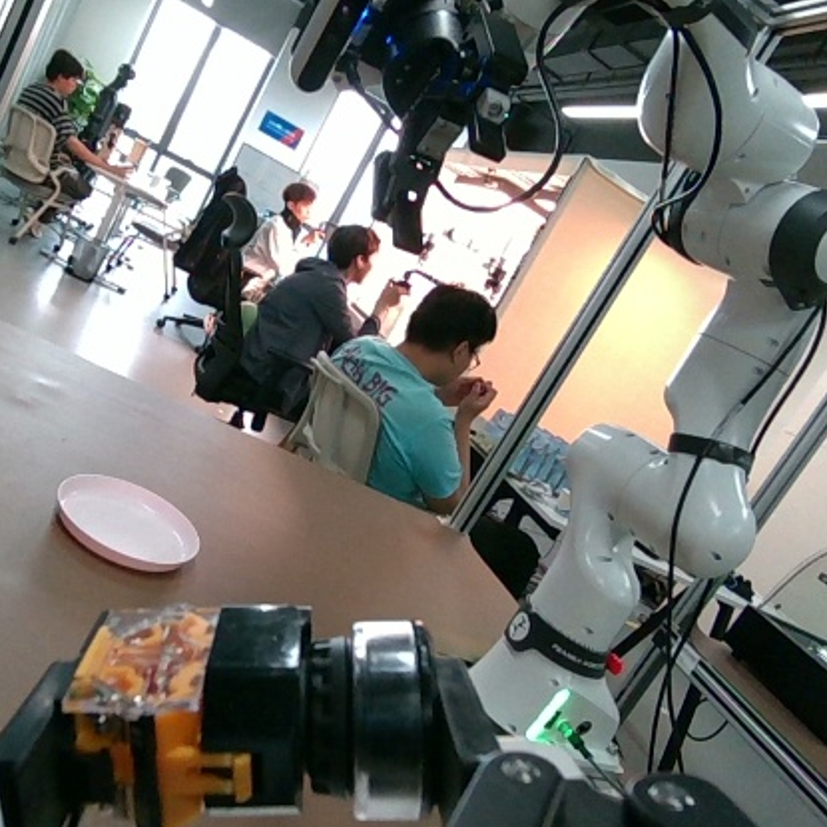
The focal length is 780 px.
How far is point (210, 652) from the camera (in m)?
0.141
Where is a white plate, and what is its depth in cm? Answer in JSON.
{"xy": [112, 515], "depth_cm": 95.4}
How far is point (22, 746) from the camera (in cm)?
12.4
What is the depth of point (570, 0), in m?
0.622
